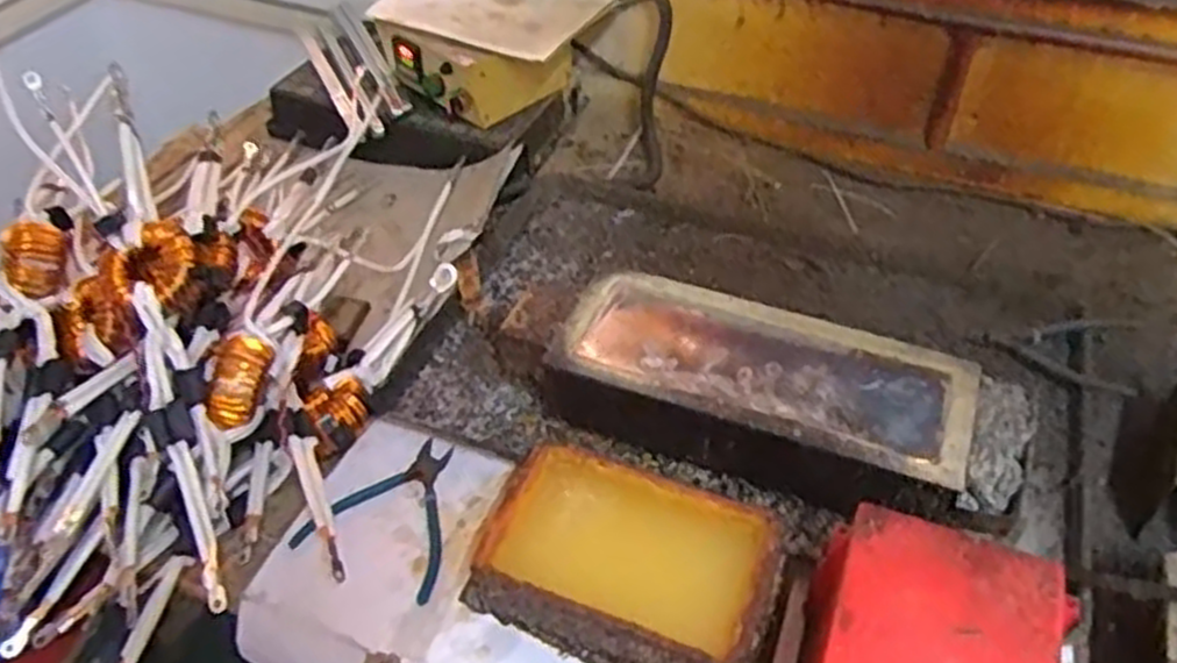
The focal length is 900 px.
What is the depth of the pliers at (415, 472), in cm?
73.8
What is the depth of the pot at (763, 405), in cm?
76.3
